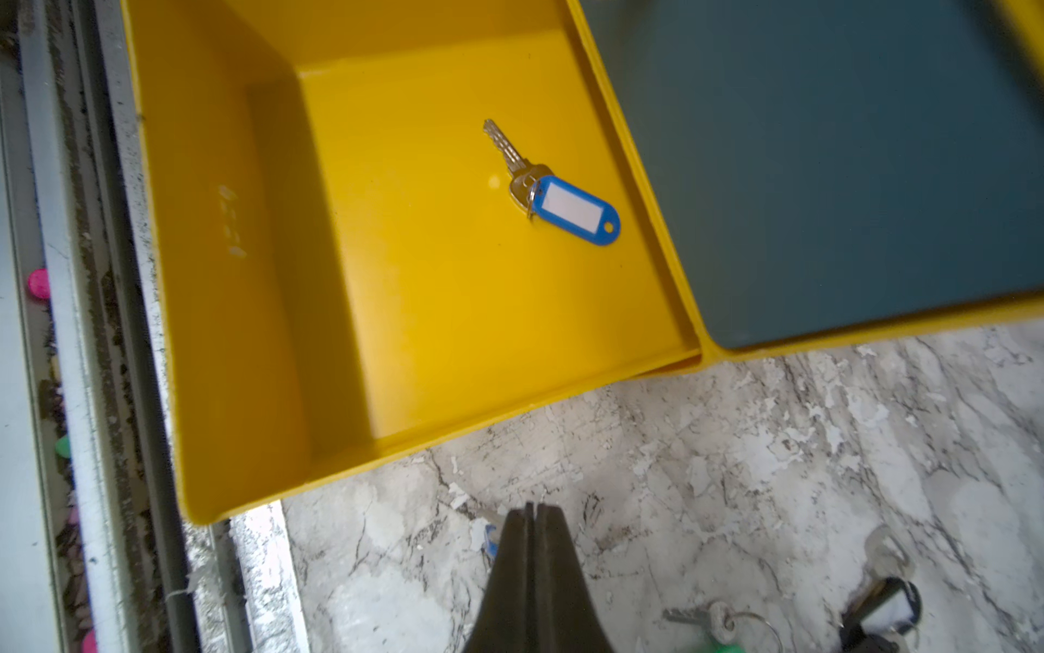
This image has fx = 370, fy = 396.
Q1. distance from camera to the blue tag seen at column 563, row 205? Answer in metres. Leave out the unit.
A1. 0.186

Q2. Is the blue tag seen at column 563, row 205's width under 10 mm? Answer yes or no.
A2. No.

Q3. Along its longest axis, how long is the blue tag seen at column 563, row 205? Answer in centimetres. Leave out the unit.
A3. 4.8

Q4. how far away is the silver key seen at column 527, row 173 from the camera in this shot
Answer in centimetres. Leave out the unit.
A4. 18.7

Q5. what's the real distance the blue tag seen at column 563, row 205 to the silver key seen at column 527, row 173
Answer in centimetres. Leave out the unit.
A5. 2.4

